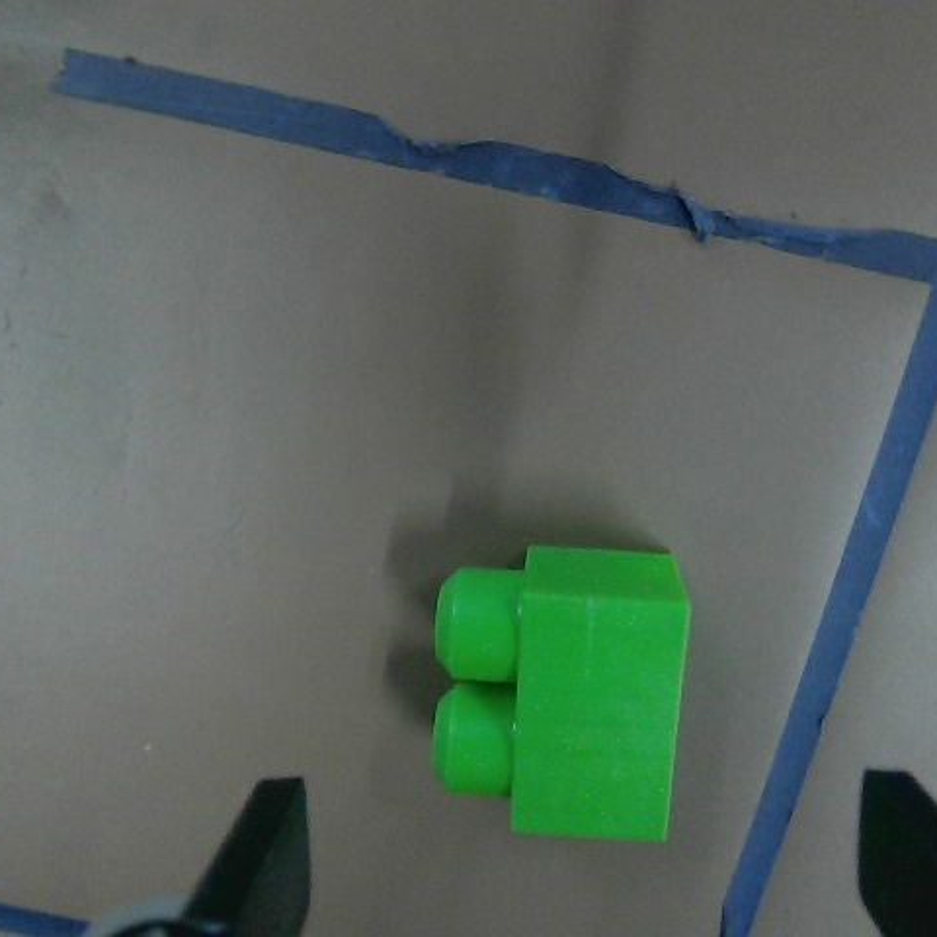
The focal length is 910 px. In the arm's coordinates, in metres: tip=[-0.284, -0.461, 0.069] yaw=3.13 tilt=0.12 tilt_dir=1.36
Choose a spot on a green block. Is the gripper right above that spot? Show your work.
Green block: at (576, 717)
Going straight down, the gripper lands at: (570, 688)
Offset right in the image ~ 0.002 m
Offset up in the image ~ -0.007 m
Image right, in the arm's axes = (cos(yaw), sin(yaw)) = (cos(3.13), sin(3.13)) = (-1.000, 0.012)
Image up, in the arm's axes = (-sin(yaw), cos(yaw)) = (-0.012, -1.000)
Move = offset right * image right + offset up * image up = 0.002 * (-1.000, 0.012) + (-0.007) * (-0.012, -1.000) = (-0.002, 0.007) m
Goal = tip + move = (-0.284, -0.461) + (-0.002, 0.007) = (-0.286, -0.454) m
Distance to move = sqrt((-0.002)**2 + 0.007**2) = 0.007 m
Lined up (within 0.02 m)? 0.007 < 0.02, so yes
